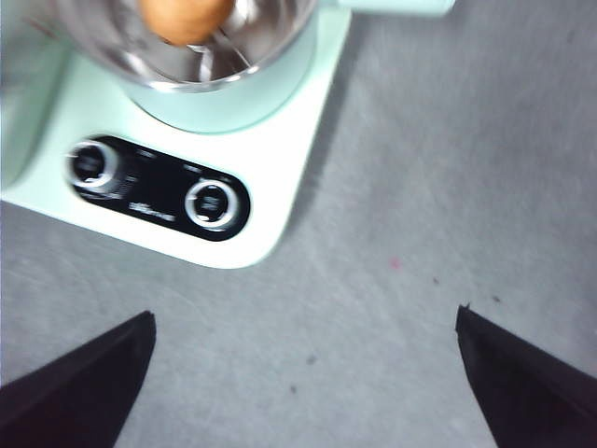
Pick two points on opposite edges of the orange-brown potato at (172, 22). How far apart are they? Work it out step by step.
Actual size ~ 4.4 cm
Edge pixels: (145, 22), (222, 22)
Apparent size = 222 - 145 = 77 px
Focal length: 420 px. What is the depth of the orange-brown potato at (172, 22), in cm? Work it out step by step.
Depth = focal length * actual size / apparent size = 420 * 4.4 / 77 = 24.0 cm
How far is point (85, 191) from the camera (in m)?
0.301
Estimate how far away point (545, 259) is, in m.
0.366
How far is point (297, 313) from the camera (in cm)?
35.4
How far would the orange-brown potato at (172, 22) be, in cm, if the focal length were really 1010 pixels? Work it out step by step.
Depth = focal length * actual size / apparent size = 1010 * 4.4 / 77 = 57.7 cm
